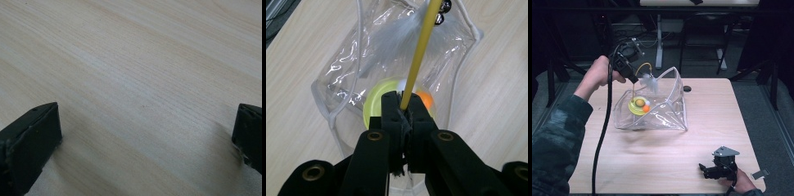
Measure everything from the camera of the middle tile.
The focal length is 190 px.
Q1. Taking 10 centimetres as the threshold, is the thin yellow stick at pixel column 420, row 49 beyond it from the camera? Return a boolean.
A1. false

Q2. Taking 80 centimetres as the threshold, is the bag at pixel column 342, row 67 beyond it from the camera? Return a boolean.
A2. false

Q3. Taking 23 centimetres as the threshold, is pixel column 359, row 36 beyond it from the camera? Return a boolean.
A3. true

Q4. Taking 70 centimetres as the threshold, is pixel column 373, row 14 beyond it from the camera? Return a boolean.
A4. false

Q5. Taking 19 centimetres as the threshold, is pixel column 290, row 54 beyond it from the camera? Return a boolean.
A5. true

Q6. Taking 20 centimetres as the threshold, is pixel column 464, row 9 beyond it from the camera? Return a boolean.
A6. true

